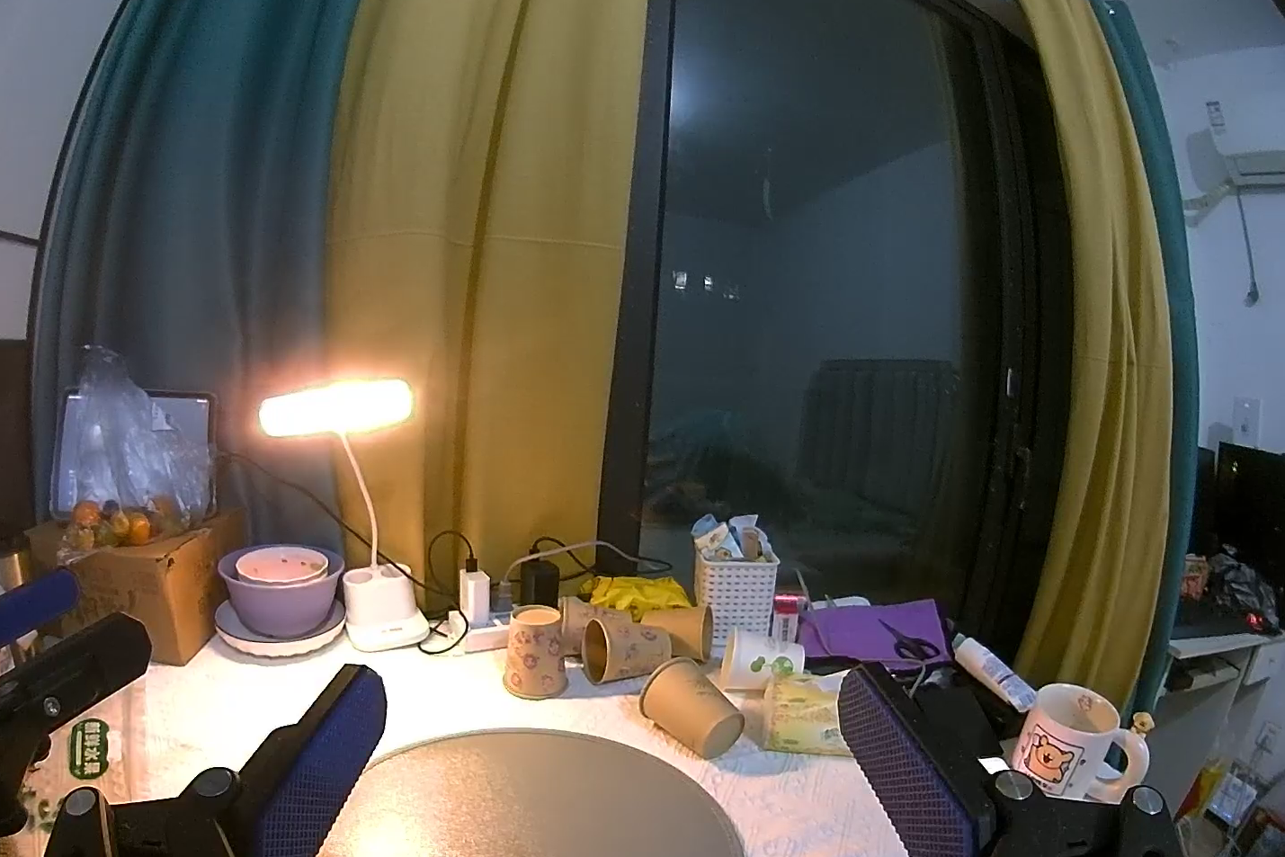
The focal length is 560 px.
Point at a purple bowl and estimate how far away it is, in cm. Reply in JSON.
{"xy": [295, 608], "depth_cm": 55.5}
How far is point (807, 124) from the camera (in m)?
0.786
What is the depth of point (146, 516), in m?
0.465
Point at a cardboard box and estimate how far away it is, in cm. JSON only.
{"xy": [165, 584], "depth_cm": 44.0}
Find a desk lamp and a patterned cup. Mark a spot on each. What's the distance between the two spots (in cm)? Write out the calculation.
Desk lamp: at (385, 616), depth ≈ 64.8 cm
Patterned cup: at (615, 653), depth ≈ 56.7 cm
Gap across the image ≈ 28.8 cm
Depth gap = 64.8 − 56.7 = 8.1 cm
Straight-line distance = √(gap across the image² + depth gap²) = √(28.8² + 8.1²) = 29.9 cm
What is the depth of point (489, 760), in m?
0.436
